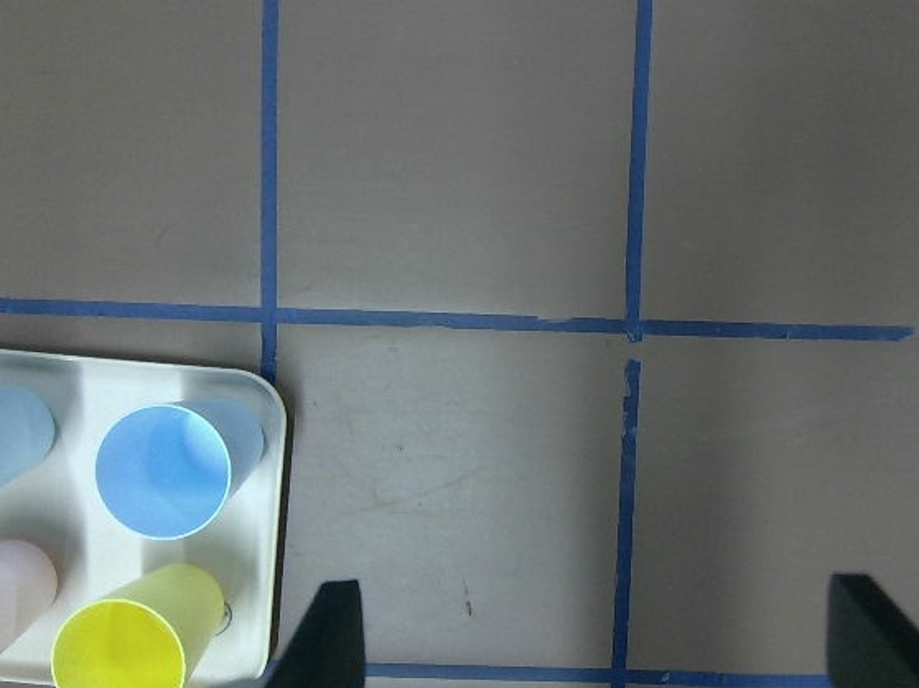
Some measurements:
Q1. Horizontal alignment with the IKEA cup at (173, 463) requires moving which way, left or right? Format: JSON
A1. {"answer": "left"}

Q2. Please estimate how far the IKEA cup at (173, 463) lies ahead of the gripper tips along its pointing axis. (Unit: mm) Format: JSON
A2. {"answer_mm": 289}

